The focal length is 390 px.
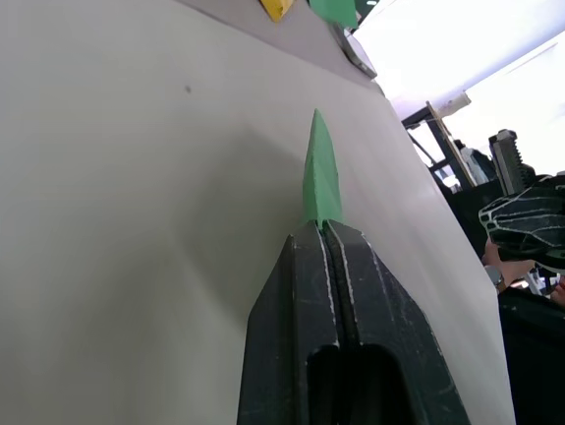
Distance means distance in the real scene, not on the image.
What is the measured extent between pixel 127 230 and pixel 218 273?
0.101ft

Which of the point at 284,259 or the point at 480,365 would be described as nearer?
the point at 284,259

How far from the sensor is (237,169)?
0.158 meters

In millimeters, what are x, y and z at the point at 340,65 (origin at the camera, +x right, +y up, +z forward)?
(69, 176, 459)

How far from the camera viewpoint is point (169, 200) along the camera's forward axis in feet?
0.395

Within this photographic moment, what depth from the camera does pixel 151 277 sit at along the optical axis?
101mm

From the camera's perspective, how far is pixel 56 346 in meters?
0.076

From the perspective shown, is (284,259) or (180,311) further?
(180,311)

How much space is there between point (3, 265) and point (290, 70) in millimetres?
247

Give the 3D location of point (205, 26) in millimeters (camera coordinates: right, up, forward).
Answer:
(-41, 101, 208)

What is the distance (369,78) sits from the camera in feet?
2.041

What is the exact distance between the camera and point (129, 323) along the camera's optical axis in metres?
0.090

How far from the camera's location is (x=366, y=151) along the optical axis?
0.339m

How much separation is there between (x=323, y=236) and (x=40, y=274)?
2.39 inches

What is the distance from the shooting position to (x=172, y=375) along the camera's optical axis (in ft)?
0.299

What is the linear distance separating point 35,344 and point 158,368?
0.087 ft

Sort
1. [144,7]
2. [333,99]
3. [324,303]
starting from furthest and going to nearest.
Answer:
[333,99] → [144,7] → [324,303]

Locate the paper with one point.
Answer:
(320, 171)
